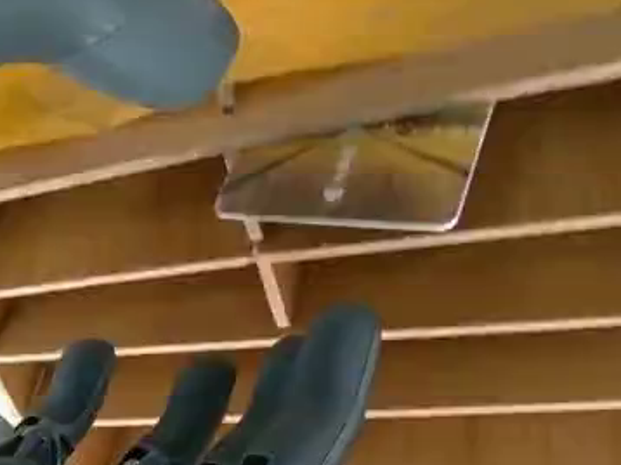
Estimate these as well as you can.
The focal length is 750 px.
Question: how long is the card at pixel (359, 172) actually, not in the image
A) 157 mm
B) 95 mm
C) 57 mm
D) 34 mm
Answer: C) 57 mm

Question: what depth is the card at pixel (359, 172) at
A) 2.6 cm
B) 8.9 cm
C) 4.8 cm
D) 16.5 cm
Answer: D) 16.5 cm

